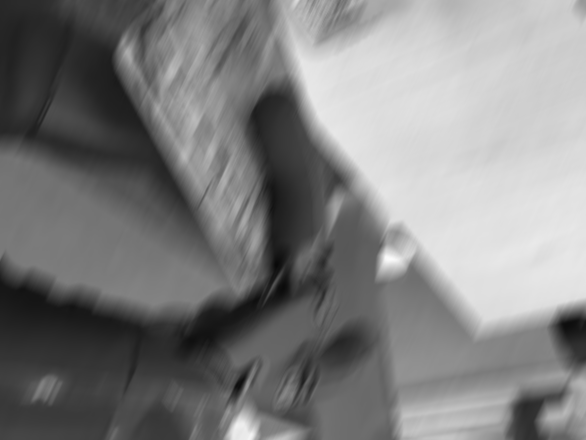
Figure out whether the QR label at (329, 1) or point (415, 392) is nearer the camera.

QR label at (329, 1)

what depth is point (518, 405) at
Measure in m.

3.33

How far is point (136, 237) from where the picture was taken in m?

1.82

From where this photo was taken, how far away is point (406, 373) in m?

3.05

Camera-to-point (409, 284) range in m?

2.09

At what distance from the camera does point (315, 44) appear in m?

0.22

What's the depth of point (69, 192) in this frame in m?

1.59

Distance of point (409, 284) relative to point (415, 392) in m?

1.61

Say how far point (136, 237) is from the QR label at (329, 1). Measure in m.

1.73

